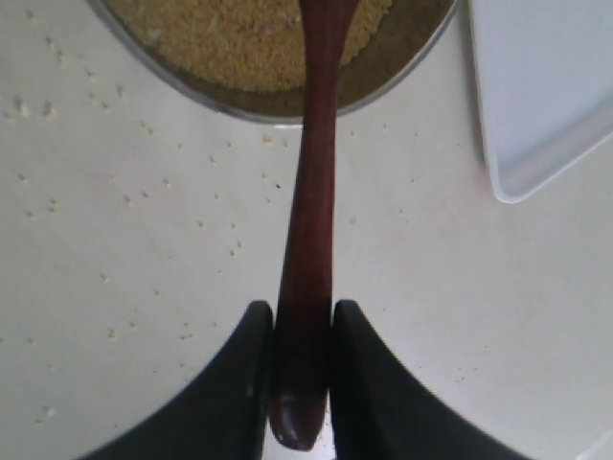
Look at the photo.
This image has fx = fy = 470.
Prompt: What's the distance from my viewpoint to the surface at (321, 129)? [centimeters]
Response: 11.4 cm

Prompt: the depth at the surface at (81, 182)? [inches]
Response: 7.5 in

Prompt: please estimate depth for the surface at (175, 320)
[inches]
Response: 9.3 in

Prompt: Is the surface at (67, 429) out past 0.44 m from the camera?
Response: no

